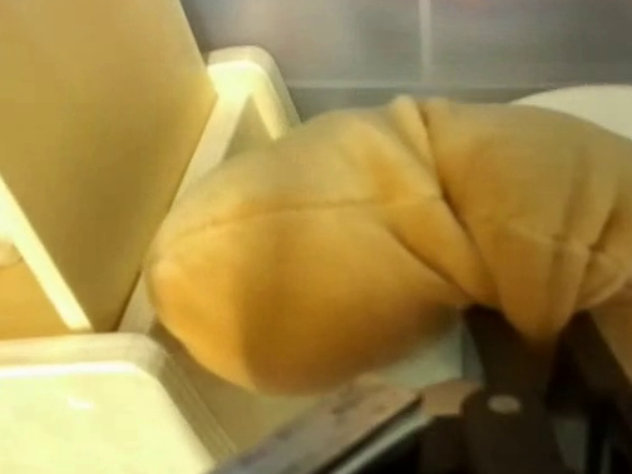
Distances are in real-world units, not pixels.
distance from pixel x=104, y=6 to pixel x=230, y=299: 8.5 cm.
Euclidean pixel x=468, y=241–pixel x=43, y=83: 9.1 cm.
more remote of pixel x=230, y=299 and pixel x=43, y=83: Pixel x=43, y=83.
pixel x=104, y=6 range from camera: 21.0 cm.
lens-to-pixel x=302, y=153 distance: 16.6 cm.
